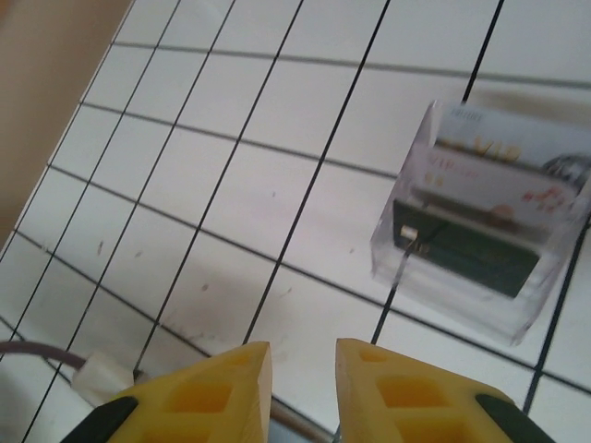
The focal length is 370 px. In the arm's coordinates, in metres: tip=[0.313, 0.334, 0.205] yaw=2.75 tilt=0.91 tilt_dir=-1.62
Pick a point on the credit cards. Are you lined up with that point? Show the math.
Credit cards: at (471, 250)
Going straight down, the gripper lands at: (409, 364)
Error right in the picture ≈ 0.051 m
Error up in the picture ≈ 0.066 m
Picture right, in the arm's axes = (cos(yaw), sin(yaw)) = (cos(2.75), sin(2.75)) = (-0.924, 0.382)
Picture up, in the arm's axes = (-sin(yaw), cos(yaw)) = (-0.382, -0.924)
Move = error right × picture right + error up × picture up = 0.051 × (-0.924, 0.382) + 0.066 × (-0.382, -0.924) = (-0.072, -0.042) m
Target = tip + move = (0.313, 0.334) + (-0.072, -0.042) = (0.241, 0.292) m
Distance to move = √((-0.072)² + (-0.042)²) = 0.083 m
Lined up (within 0.02 m)? 0.083 ≥ 0.02, so no
